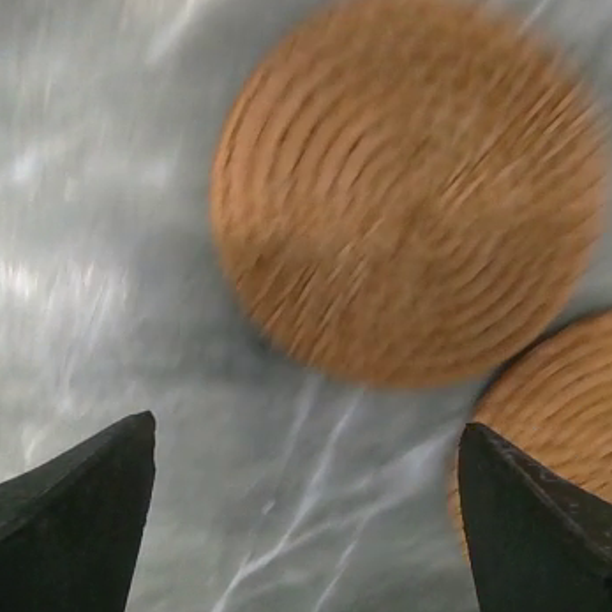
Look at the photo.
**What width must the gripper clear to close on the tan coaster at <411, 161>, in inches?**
3.8

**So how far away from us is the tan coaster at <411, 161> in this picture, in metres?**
0.166

